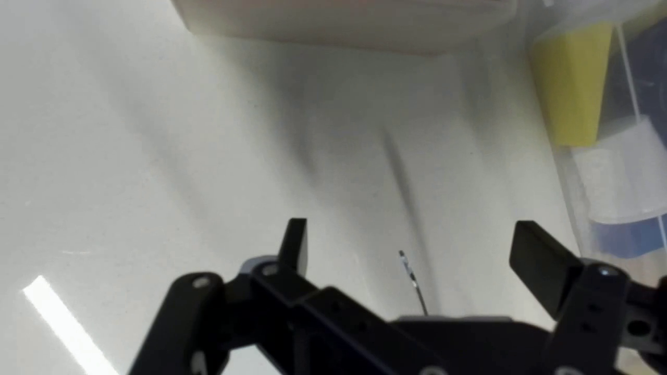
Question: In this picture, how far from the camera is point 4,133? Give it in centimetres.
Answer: It's about 16.5 centimetres away.

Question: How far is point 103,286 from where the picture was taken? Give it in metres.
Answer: Approximately 0.180 metres.

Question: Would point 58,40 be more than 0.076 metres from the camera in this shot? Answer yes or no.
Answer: yes

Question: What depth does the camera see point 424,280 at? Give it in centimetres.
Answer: About 22.0 centimetres.

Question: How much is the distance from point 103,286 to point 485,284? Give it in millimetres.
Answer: Straight line: 205 millimetres.

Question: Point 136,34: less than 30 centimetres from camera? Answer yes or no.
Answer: yes

